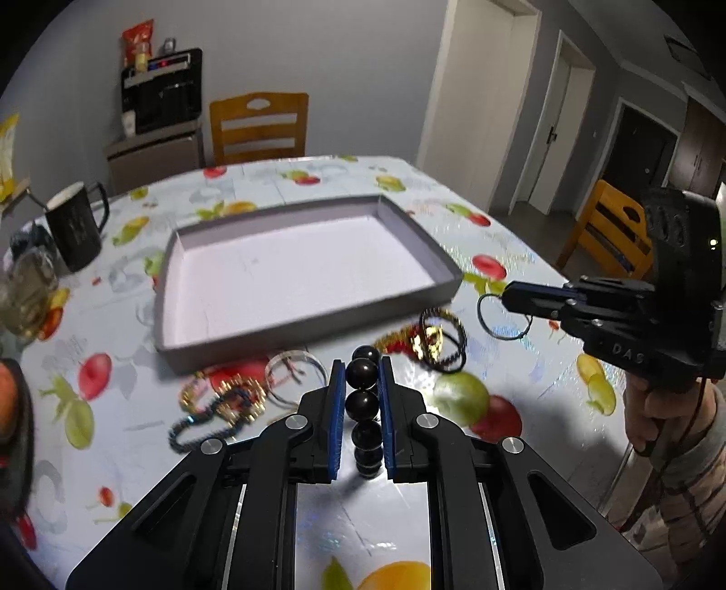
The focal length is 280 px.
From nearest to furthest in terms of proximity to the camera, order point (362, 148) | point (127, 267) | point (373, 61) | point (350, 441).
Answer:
point (350, 441) < point (127, 267) < point (373, 61) < point (362, 148)

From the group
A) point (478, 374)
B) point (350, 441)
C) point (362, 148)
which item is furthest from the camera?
point (362, 148)

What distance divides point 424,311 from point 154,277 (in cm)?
31.6

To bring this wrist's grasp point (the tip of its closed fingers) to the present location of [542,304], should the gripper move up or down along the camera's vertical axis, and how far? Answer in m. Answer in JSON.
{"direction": "up", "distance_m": 0.032}

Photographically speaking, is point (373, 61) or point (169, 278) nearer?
point (169, 278)

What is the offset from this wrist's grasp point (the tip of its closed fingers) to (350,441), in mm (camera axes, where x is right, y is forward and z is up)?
(-9, 52, -66)

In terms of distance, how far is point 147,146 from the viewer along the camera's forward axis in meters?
0.682

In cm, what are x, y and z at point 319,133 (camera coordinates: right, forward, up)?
(-23.4, 127.9, 88.0)

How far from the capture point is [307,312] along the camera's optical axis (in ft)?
0.857

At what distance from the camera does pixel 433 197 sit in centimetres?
50.7

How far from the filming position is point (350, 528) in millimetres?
136

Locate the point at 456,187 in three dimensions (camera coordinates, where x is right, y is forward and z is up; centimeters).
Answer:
(75.3, 205.8, 91.5)

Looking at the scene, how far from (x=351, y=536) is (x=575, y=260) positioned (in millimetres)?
2804

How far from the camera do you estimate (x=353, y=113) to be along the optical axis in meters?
1.262

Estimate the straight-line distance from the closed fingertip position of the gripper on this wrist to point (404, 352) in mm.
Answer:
120

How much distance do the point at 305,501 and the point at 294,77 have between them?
1.506 m

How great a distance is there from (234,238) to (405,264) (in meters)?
0.219

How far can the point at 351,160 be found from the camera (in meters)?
0.611

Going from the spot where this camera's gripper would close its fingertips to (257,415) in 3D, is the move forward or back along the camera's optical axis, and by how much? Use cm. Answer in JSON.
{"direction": "forward", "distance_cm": 5.4}

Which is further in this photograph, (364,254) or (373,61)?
(373,61)

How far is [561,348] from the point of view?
26.7cm

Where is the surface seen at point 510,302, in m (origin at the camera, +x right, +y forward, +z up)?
(0.100, 0.173, -0.001)

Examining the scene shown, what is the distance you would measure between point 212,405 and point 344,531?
0.129 m

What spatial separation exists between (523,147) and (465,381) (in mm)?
2550

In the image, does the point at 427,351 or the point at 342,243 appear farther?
the point at 342,243

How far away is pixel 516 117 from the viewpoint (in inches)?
63.29

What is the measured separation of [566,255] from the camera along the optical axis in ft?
3.355
